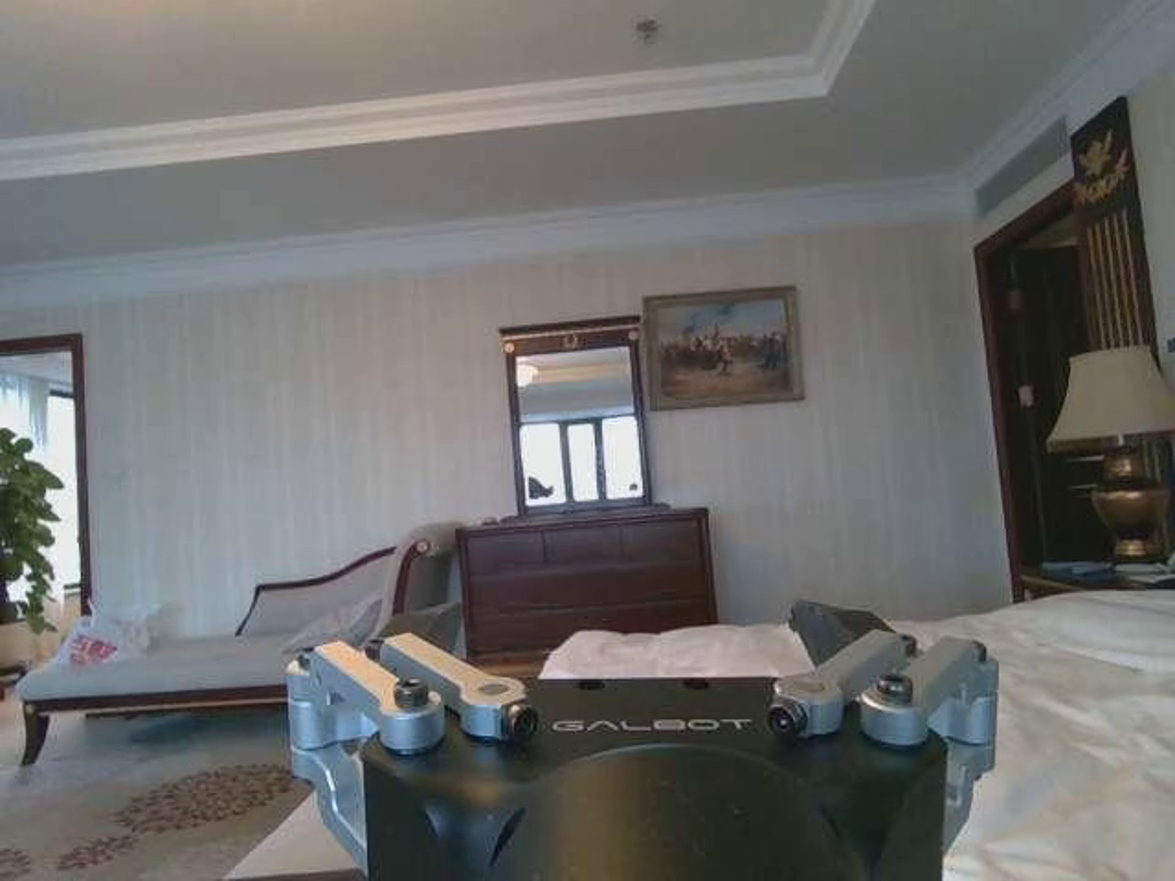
- breadth of the framed painting at (726, 347): 0.79 metres
- the framed painting at (726, 347) vs the dark dresser at (584, 580) closest: the dark dresser
- range the chaise lounge at (223, 650) to the framed painting at (726, 347): 2.82 metres
